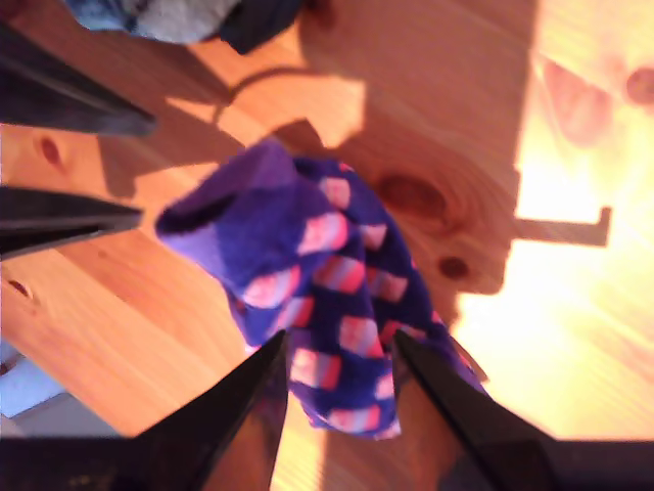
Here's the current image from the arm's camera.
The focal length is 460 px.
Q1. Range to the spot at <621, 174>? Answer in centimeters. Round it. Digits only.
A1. 20

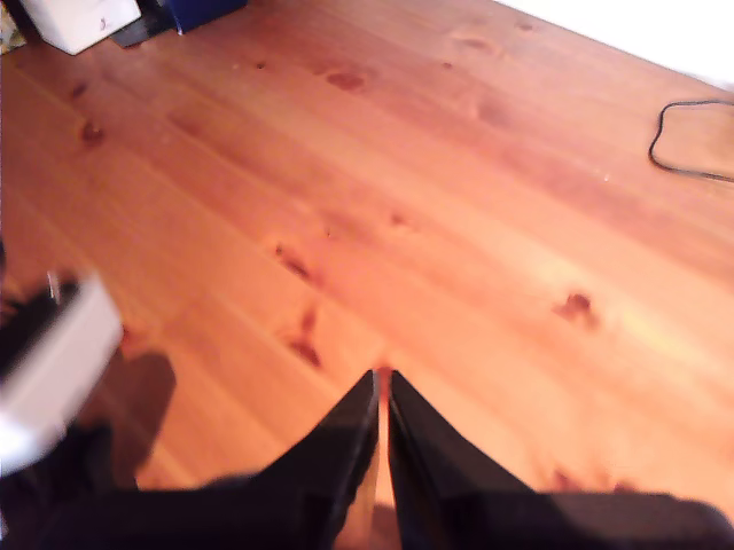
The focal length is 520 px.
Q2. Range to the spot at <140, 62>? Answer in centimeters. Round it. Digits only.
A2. 54

